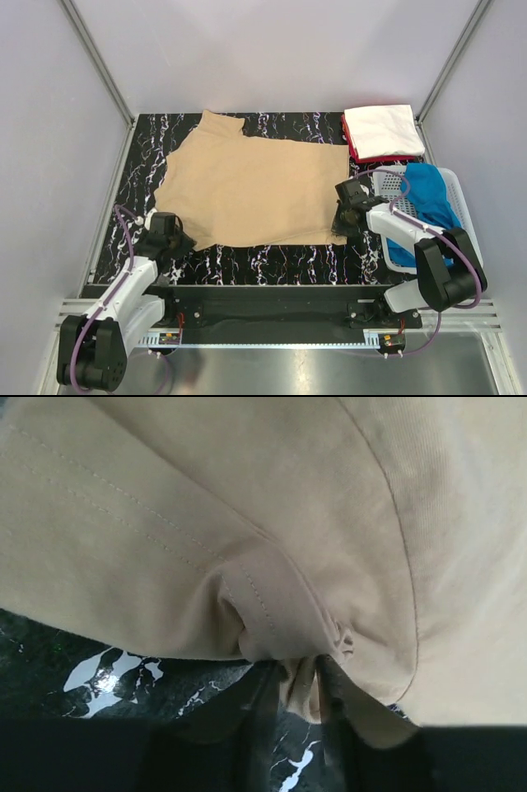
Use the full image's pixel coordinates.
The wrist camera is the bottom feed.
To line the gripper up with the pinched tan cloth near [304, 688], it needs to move 0.003m right.
